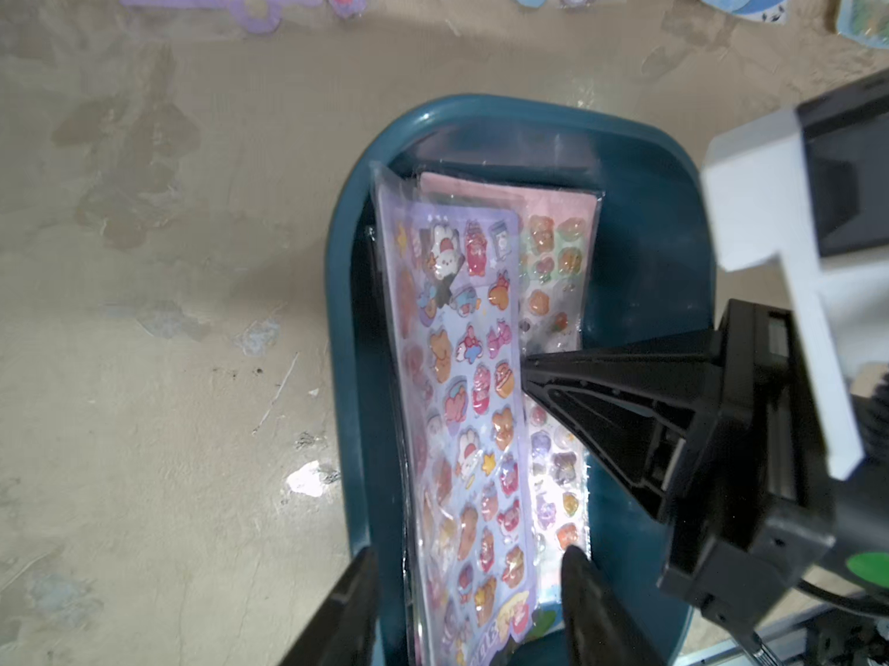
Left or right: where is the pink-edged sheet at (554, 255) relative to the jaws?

Right, I think.

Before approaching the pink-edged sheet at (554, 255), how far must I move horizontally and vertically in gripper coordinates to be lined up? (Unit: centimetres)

It's 4 centimetres to the right and 4 centimetres up in the gripper's frame.

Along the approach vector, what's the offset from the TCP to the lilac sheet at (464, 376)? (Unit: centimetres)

7 centimetres along the approach axis.

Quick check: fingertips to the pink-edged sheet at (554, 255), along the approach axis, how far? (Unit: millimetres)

124 millimetres or so.

